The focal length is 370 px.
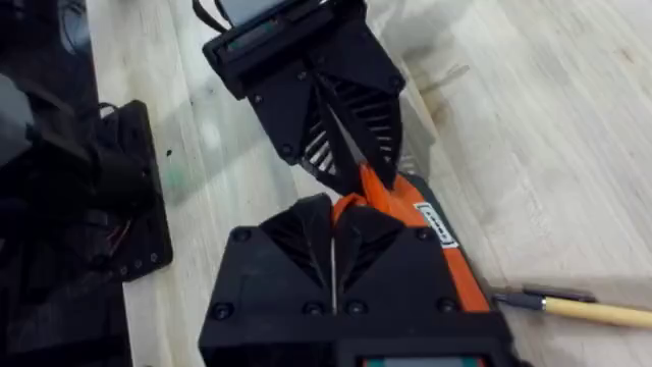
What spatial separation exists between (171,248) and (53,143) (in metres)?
0.151

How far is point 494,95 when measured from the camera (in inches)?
12.06

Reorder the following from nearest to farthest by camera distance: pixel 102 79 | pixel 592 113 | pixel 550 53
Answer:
pixel 592 113
pixel 550 53
pixel 102 79

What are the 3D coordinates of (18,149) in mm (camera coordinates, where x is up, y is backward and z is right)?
(21, -265, -222)

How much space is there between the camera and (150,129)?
0.432 m

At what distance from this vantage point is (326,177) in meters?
0.230

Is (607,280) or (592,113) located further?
(592,113)

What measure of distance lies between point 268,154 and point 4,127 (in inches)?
7.81

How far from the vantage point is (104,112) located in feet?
1.529

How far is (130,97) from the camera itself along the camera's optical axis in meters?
0.457

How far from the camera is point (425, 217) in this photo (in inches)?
9.50

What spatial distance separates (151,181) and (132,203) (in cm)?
2.9

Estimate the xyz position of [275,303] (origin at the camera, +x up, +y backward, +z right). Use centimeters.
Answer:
(-3.8, -11.4, -1.7)

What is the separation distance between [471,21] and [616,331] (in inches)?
10.26

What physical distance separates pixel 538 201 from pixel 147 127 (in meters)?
0.404

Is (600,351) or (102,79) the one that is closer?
(600,351)

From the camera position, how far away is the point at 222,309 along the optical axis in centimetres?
11.3

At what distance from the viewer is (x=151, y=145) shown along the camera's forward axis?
1.394 ft

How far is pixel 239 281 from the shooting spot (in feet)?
0.403

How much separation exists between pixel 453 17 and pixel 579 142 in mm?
150

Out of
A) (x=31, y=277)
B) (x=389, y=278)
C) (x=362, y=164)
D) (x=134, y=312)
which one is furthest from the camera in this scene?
(x=31, y=277)

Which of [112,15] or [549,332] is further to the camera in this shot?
[112,15]

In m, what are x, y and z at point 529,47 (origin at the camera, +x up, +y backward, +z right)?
(0.107, -0.305, 0.163)
